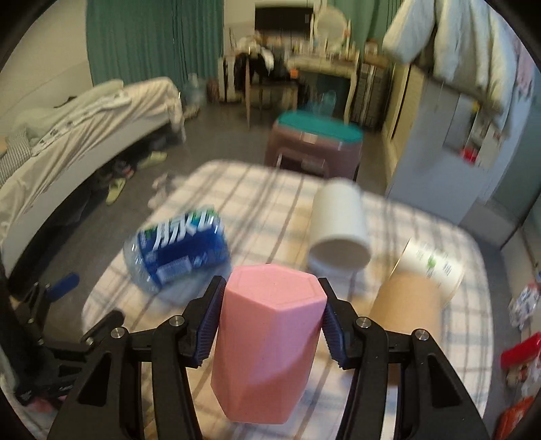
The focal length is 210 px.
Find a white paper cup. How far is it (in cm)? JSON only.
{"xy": [338, 245], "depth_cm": 20.1}
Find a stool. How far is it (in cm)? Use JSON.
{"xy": [324, 146], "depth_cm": 59.8}
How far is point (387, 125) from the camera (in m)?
1.64
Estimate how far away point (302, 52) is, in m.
1.65
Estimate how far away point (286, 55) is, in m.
1.66
